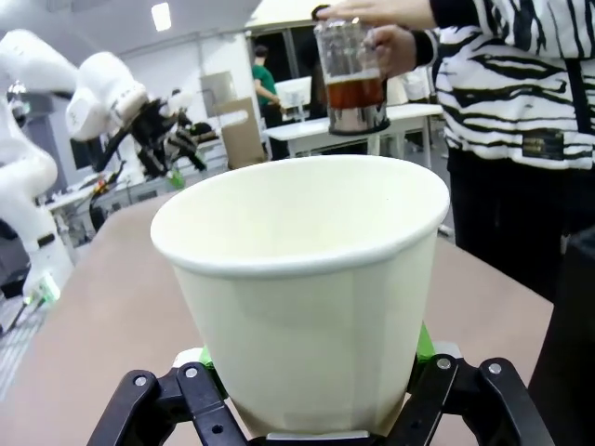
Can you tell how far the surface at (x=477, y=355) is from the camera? 239 mm
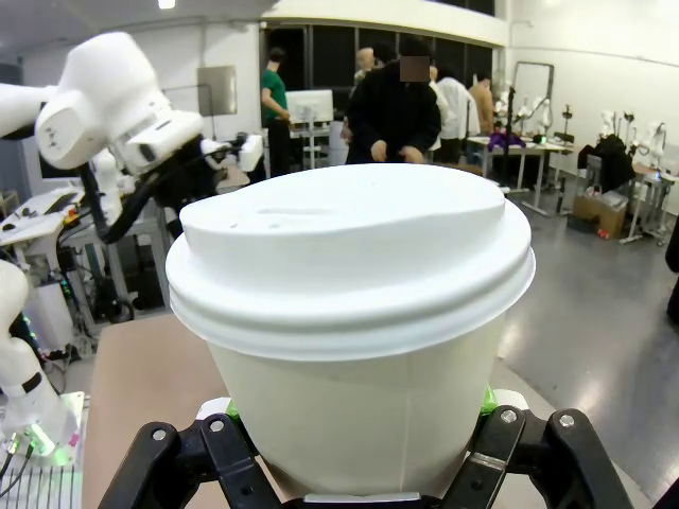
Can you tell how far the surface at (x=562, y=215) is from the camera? 4181 mm
